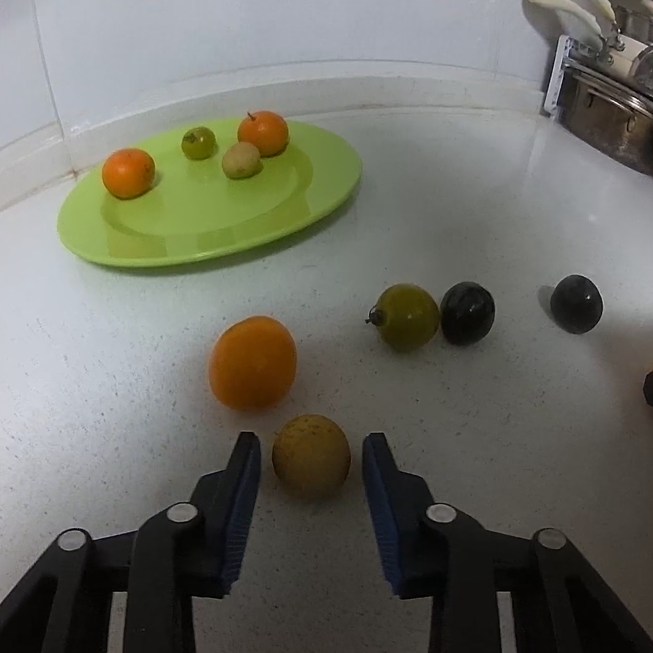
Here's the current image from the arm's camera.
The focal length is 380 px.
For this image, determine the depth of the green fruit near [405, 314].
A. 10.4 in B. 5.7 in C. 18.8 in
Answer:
B
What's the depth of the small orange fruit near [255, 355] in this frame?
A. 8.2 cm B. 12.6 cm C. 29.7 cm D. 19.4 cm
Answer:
B
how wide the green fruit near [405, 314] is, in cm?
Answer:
2.7 cm.
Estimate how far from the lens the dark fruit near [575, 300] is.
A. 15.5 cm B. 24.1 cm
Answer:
A
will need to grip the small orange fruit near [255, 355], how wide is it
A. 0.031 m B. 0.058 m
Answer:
A
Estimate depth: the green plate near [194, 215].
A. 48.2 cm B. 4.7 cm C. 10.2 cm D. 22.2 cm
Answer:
D
